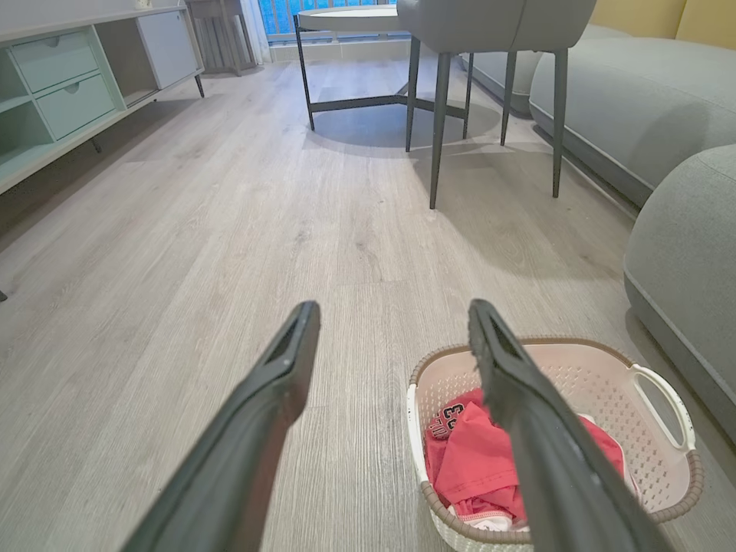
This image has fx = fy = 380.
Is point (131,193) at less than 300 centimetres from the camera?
Yep
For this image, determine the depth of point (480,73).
~212.2 centimetres
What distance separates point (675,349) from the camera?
~52.7 centimetres
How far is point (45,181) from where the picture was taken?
~153.4 centimetres
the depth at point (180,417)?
~64.9 centimetres
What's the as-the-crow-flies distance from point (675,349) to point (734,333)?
~11.7 centimetres
